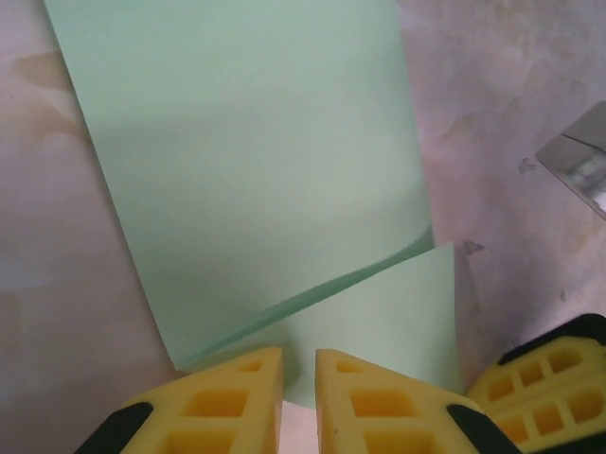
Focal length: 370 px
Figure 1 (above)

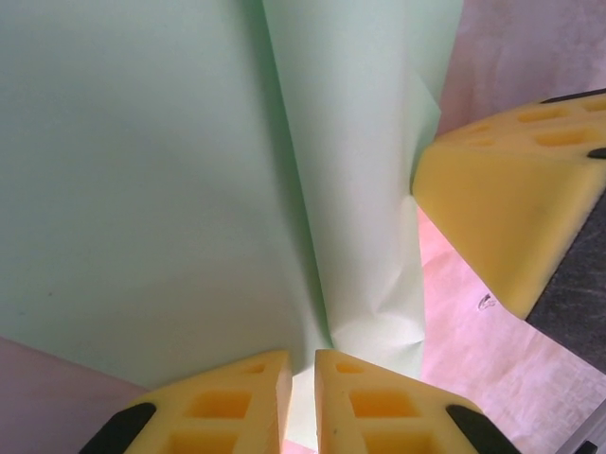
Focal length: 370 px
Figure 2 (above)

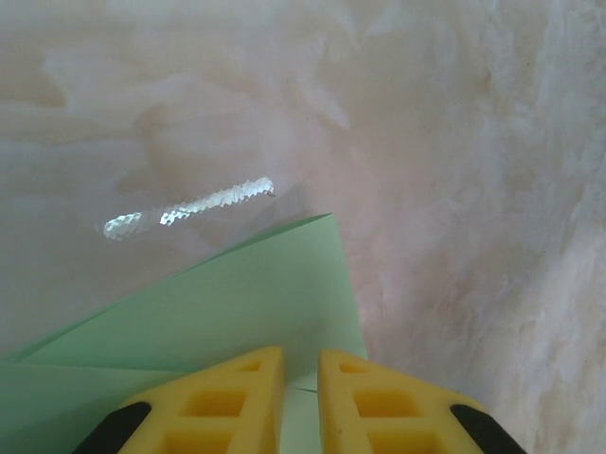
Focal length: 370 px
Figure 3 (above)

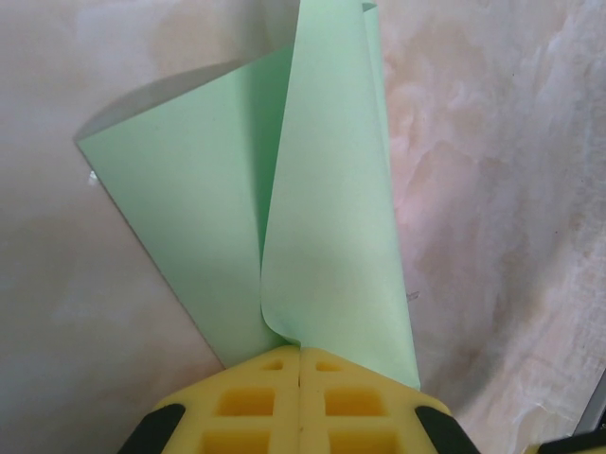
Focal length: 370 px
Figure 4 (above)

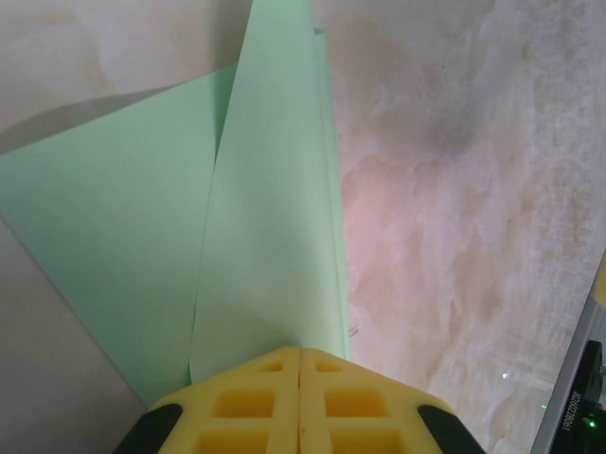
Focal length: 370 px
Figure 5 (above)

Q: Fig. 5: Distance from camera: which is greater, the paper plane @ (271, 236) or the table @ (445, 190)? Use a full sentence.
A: Of the paper plane @ (271, 236) and the table @ (445, 190), the one with the larger depth is the table.
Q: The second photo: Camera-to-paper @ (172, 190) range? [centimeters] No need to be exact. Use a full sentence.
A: From where the picture was taken, the paper @ (172, 190) is about 6 cm away.
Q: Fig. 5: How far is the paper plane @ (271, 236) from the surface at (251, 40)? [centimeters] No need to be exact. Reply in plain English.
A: Straight-line distance, the paper plane @ (271, 236) to the surface at (251, 40): 4 cm.
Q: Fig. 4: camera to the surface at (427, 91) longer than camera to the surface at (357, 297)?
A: yes
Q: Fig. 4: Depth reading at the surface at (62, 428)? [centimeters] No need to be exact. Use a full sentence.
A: Looking through the camera, the surface at (62, 428) is about 6 cm away.
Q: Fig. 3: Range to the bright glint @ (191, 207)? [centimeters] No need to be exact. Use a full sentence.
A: The distance from the camera to the bright glint @ (191, 207) is 8 cm.
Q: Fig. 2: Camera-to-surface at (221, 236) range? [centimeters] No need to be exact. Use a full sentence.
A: The distance between the camera and the surface at (221, 236) comes out to 7 cm.
